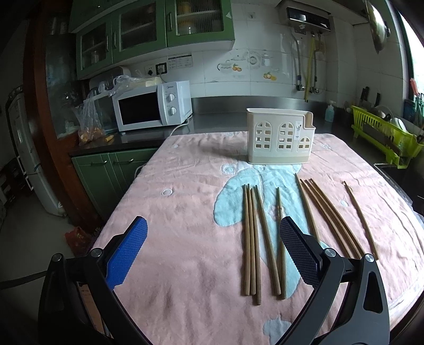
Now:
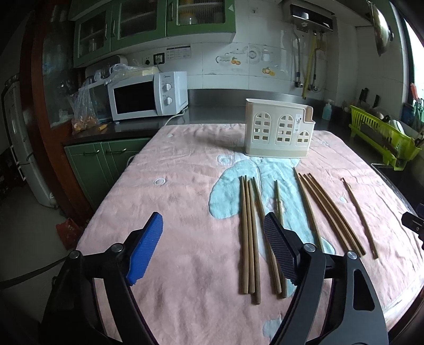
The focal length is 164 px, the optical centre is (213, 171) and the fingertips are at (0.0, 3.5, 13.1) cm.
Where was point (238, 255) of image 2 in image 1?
[241, 260]
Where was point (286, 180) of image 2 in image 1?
[287, 186]
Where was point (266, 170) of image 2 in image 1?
[268, 178]
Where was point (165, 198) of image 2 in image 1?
[172, 208]
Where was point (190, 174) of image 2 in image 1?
[196, 184]
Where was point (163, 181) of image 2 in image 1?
[170, 191]
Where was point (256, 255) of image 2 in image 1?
[257, 260]
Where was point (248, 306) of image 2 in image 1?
[249, 307]
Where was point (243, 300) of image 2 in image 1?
[245, 301]
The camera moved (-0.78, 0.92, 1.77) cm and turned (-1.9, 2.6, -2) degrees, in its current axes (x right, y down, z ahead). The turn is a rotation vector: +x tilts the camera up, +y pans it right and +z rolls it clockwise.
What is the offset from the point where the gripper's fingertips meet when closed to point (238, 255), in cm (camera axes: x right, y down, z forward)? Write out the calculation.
Match in image 1: (241, 260)
Lens distortion: too large to triangulate
Depth ≈ 20.0 cm
Right of the camera ≈ 3.4 cm
Down from the camera ≈ 11.4 cm
From the fingertips = (right, down, depth) - fingertips = (3.4, 11.4, 20.0) - (0.0, 3.5, 13.1) = (3.4, 7.9, 6.9) cm
Would closing now pinch that exact spot? no
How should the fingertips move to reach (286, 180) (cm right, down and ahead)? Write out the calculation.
Match in image 1: (287, 186)
Lens distortion: small
Corrected for the turn = (287, 186) rotated by (1.9, -2.6, 2) degrees = (278, 183)
Parallax in x = 278 - 286 = -8 px, too small to triangulate
Depth ≈ 33.5 cm
Right of the camera ≈ 15.9 cm
Down from the camera ≈ 1.9 cm
From the fingertips = (right, down, depth) - fingertips = (15.9, 1.9, 33.5) - (0.0, 3.5, 13.1) = (15.9, -1.6, 20.4) cm
Would closing now pinch that exact spot? no
